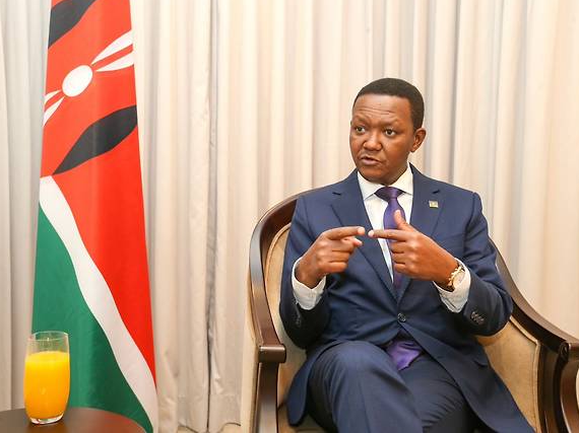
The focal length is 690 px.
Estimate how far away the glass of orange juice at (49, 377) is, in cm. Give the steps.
Edge pixels: (46, 330), (46, 424)
Real size ~ 20.5 cm
Size in pixels = 424 - 330 = 94 px
Distance from the camera = focal length * real size / size in pixels = 690 * 20.5 / 94 = 150.5 cm
